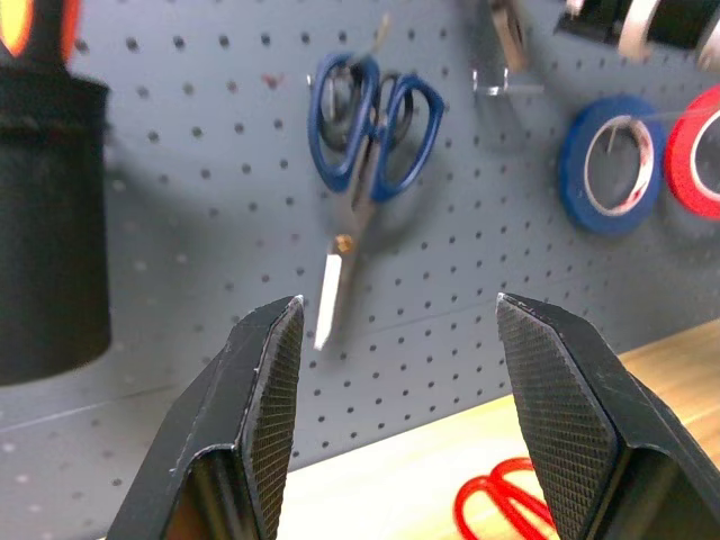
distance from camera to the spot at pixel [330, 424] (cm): 35.5
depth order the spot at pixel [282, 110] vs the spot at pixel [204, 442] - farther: spot at pixel [282, 110]
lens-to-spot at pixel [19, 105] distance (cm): 15.2
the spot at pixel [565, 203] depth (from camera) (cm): 36.9
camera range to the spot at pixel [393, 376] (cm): 36.4
